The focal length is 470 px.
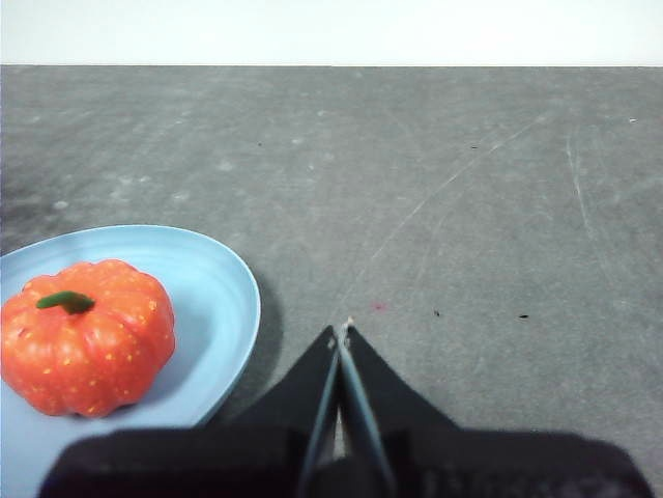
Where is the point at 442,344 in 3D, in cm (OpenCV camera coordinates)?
(6.0, 5.7, 27.2)

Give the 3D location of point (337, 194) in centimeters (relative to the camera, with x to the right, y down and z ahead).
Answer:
(-0.2, -4.7, 41.0)

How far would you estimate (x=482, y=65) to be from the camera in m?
0.704

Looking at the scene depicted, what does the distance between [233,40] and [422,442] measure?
75.3cm

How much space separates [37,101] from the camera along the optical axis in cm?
60.6

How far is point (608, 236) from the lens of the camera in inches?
13.88

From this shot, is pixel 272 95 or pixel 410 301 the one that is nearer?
pixel 410 301

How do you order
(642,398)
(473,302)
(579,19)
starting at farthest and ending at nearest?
(579,19) > (473,302) > (642,398)

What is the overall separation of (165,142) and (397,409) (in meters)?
0.480

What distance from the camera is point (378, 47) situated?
2.291 feet

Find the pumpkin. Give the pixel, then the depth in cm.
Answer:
[88, 336], 21.0 cm

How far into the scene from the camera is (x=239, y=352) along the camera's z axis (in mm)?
256

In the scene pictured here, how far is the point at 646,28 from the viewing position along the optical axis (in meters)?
0.657

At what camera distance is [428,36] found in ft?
2.249

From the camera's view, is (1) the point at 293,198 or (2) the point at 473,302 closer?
(2) the point at 473,302

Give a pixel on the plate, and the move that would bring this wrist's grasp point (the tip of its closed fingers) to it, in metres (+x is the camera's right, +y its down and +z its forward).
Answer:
(223, 285), offset (-0.075, -0.001, 0.169)

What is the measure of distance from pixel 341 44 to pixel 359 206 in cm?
41.0

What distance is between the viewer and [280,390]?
9.1cm

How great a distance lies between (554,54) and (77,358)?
2.380 feet
